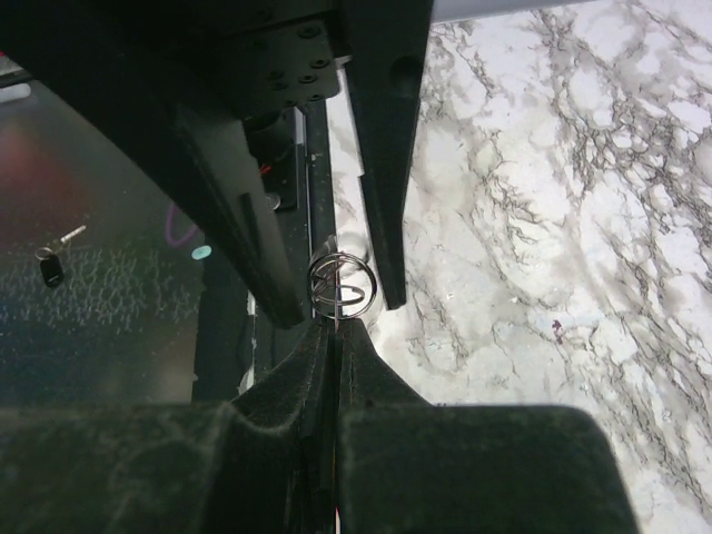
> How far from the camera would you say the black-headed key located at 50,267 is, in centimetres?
52.6 cm or so.
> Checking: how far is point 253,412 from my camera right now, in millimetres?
About 71 mm.
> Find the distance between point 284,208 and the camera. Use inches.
It's about 20.9 in away.
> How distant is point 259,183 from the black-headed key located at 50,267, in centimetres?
Somewhere around 50.9 cm.
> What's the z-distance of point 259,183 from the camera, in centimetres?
15.1 cm, roughly.
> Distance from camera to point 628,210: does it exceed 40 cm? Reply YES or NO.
YES
